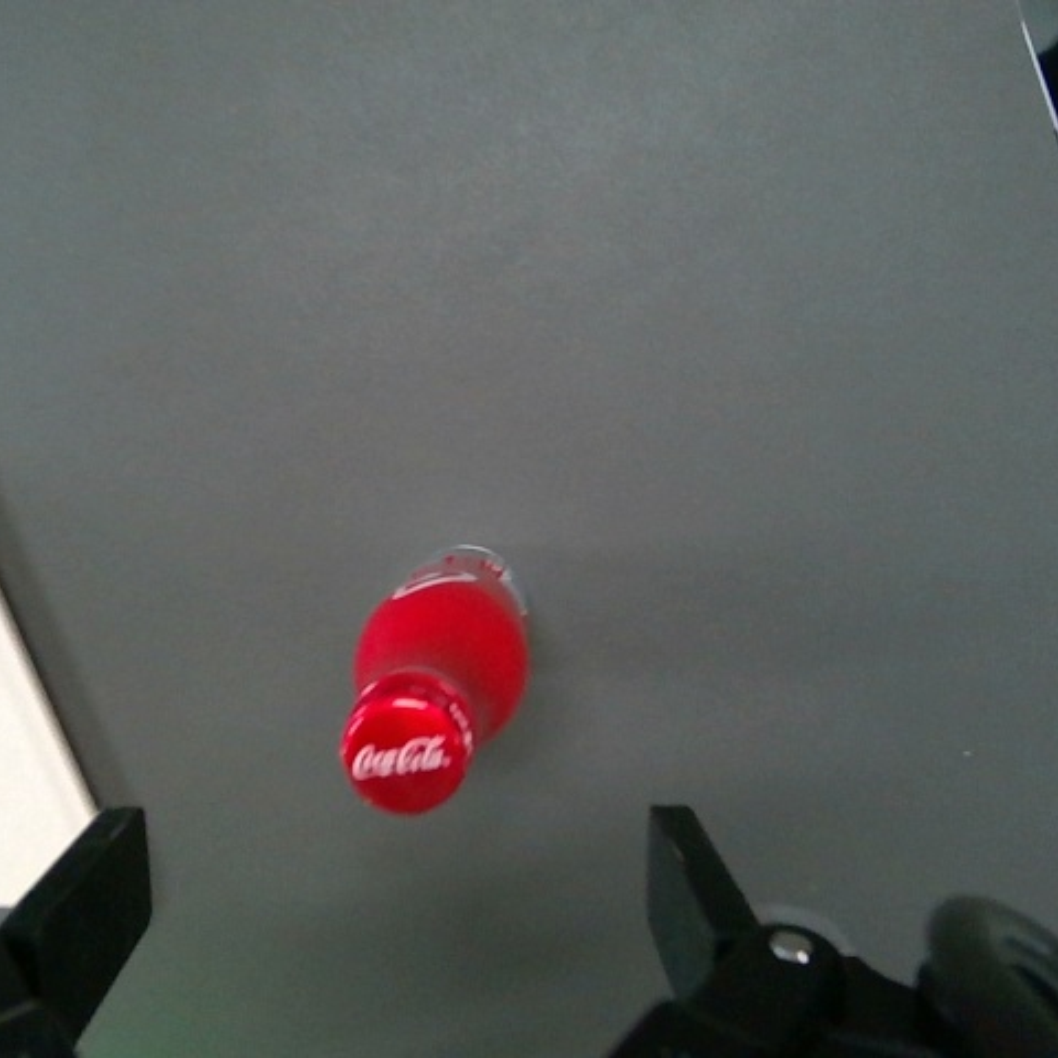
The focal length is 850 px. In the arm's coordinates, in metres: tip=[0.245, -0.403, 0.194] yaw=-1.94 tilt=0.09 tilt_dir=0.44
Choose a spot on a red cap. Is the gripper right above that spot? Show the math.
Red cap: at (411, 739)
Going straight down, the gripper lands at: (403, 777)
Offset right in the picture ≈ 0.002 m
Offset up in the picture ≈ 0.008 m
Picture right, in the arm's axes = (cos(yaw), sin(yaw)) = (cos(-1.94), sin(-1.94)) = (-0.361, -0.933)
Picture up, in the arm's axes = (-sin(yaw), cos(yaw)) = (0.933, -0.361)
Move = offset right × picture right + offset up × picture up = 0.002 × (-0.361, -0.933) + 0.008 × (0.933, -0.361) = (0.007, -0.005) m
Target = tip + move = (0.245, -0.403) + (0.007, -0.005) = (0.252, -0.408) m
Distance to move = √(0.007² + (-0.005)²) = 0.009 m
Lined up (within 0.02 m)? 0.009 < 0.02, so yes
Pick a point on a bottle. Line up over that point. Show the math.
Bottle: at (444, 649)
Going straight down, the gripper lands at: (403, 777)
Offset right in the picture ≈ 0.006 m
Offset up in the picture ≈ 0.018 m
Picture right, in the arm's axes = (cos(yaw), sin(yaw)) = (cos(-1.94), sin(-1.94)) = (-0.361, -0.933)
Picture up, in the arm's axes = (-sin(yaw), cos(yaw)) = (0.933, -0.361)
Move = offset right × picture right + offset up × picture up = 0.006 × (-0.361, -0.933) + 0.018 × (0.933, -0.361) = (0.015, -0.012) m
Target = tip + move = (0.245, -0.403) + (0.015, -0.012) = (0.260, -0.415) m
Distance to move = √(0.015² + (-0.012)²) = 0.019 m
Lined up before the move (within 0.02 m)? 0.019 < 0.02, so yes
